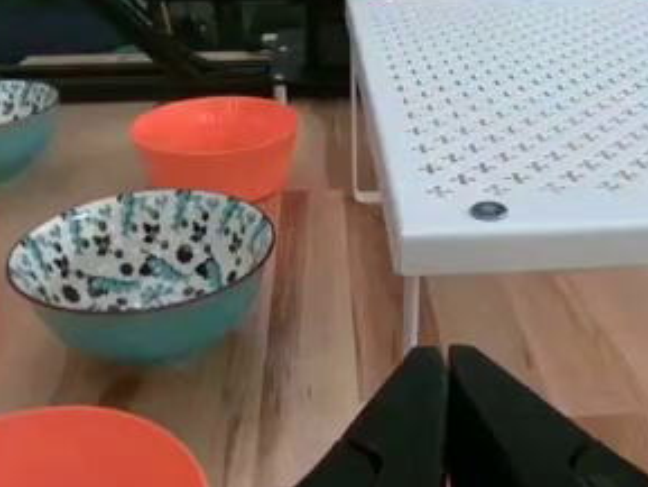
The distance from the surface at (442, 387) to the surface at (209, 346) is 0.285 m.
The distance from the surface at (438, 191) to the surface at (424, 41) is 0.166 m.
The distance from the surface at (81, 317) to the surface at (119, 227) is 0.104 m.
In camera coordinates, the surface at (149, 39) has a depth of 0.720 m.
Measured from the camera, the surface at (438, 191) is 0.193 m away.
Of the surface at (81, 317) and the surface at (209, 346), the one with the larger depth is the surface at (209, 346).
